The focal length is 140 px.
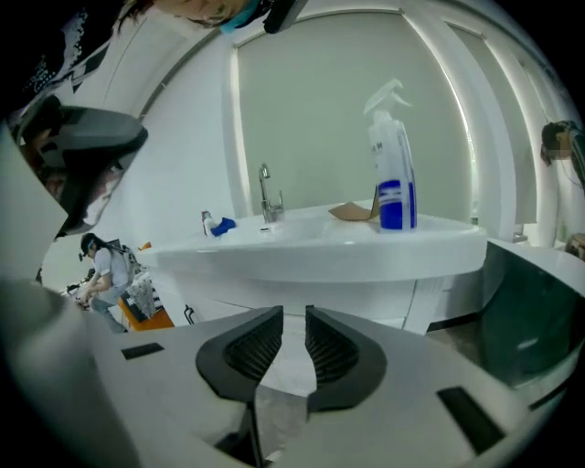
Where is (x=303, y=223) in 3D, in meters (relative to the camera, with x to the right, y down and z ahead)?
(0.042, -0.062, 0.546)

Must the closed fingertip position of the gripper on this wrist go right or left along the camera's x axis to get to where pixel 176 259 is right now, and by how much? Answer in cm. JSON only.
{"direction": "left", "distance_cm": 25.7}

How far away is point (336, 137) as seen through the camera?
65.8 cm

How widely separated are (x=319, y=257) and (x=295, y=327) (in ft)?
0.57

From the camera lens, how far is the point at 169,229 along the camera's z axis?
1135 mm

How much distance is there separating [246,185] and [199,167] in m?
0.37

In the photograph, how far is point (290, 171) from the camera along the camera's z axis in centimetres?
79.5

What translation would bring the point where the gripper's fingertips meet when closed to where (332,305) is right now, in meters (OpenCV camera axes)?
(0.070, 0.052, 0.093)

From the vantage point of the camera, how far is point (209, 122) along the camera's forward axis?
68.7 cm

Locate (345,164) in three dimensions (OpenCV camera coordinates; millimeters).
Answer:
(295, -422, 689)

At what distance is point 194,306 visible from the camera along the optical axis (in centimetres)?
36.7

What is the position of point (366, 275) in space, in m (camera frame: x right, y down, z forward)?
(0.081, 0.040, 0.137)

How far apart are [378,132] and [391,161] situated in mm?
50

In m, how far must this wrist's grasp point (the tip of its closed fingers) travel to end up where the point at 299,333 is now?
0.19

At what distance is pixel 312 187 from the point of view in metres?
0.78

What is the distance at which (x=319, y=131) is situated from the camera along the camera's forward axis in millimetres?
675

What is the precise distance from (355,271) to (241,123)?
3.882 ft

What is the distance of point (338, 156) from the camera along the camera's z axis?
687 mm

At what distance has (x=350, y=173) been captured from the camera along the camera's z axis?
69.3cm

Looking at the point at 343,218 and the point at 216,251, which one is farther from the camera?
the point at 343,218

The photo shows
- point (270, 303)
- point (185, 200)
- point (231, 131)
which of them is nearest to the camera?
point (270, 303)

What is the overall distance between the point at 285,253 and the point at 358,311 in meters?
0.15

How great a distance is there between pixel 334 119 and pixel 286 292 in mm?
917

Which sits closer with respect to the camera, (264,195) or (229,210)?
(264,195)

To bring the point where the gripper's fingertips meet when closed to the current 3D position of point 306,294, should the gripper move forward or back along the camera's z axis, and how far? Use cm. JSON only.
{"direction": "forward", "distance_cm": 10.3}

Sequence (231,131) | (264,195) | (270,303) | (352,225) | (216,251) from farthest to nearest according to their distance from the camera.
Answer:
(231,131) > (264,195) > (352,225) > (270,303) > (216,251)
